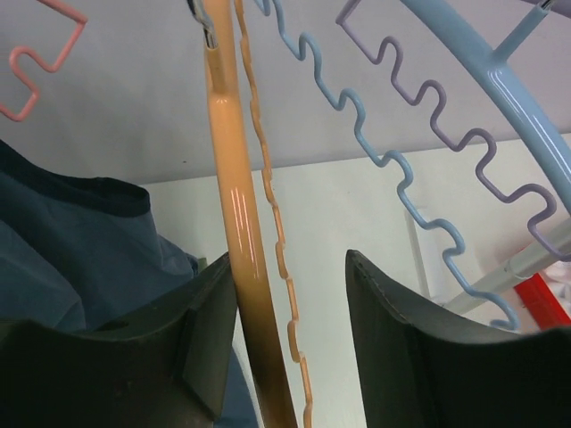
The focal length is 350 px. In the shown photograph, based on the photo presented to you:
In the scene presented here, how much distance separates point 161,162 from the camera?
0.631 m

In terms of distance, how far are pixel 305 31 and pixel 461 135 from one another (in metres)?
0.402

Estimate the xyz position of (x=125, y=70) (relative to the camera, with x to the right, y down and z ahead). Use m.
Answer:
(-0.215, -0.188, 0.451)

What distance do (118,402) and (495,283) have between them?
0.385 meters

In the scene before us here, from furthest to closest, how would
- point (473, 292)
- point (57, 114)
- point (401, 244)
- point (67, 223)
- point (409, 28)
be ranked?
point (401, 244) > point (57, 114) > point (409, 28) > point (473, 292) > point (67, 223)

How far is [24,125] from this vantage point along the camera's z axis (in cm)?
50.6

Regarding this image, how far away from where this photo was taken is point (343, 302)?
1.838 feet

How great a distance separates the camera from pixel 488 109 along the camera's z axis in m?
0.617

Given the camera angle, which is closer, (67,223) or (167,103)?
(67,223)

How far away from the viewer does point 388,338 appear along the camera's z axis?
3.18 inches

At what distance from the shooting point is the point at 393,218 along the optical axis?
2.052 feet

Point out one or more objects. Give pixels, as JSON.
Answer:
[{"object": "hanging orange plastic hanger", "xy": [234, 178]}]

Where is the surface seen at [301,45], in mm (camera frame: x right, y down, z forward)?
(14, -219, 449)

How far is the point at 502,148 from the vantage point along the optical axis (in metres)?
0.691

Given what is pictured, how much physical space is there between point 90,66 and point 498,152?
716 mm

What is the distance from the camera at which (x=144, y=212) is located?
1.193 ft

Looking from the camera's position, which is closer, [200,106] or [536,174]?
[200,106]

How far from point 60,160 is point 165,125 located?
202 mm
